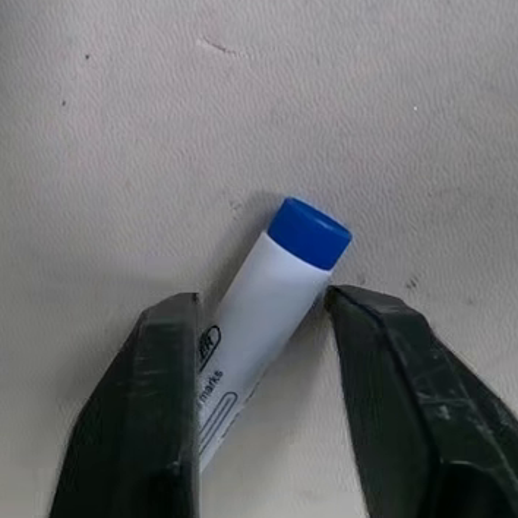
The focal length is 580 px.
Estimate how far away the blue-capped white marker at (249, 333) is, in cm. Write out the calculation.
Actual span ≈ 1.3 cm
Edge pixels: (214, 312), (279, 351)
Apparent span = sqrt((279 - 214)^2 + (351 - 312)^2) = 76 px
Depth = focal length * actual span / apparent span = 580 * 1.3 / 76 = 9.9 cm
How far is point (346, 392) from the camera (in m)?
0.093
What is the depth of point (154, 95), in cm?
10.1
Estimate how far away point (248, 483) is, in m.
0.118
